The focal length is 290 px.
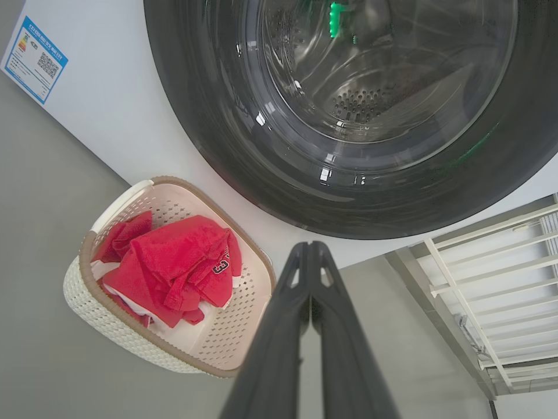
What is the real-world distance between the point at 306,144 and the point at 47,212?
0.393m

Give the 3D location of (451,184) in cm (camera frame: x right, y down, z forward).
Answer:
(21.9, -3.1, 33.4)

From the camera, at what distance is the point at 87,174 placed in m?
0.506

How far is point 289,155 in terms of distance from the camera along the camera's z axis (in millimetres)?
393

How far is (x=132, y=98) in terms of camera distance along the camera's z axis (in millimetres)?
410

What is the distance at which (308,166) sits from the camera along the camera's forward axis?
1.308ft

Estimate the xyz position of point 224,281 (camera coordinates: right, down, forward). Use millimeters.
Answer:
(-87, 118, 478)

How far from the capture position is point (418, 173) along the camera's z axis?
35.4 cm

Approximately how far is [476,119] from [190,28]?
0.338 meters

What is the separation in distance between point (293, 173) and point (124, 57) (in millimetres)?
267

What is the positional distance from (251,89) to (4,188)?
37.0cm

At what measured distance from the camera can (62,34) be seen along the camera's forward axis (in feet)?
1.243

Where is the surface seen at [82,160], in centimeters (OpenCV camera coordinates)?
(-33.3, -8.3, 50.8)

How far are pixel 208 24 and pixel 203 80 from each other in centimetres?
5.9

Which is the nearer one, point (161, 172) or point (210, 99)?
point (210, 99)

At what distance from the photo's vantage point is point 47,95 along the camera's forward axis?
44.4 centimetres

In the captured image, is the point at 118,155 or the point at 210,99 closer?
the point at 210,99

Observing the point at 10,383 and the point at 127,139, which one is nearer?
the point at 10,383

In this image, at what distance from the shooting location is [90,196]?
0.496 meters

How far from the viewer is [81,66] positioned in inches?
15.76

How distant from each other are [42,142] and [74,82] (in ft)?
0.408
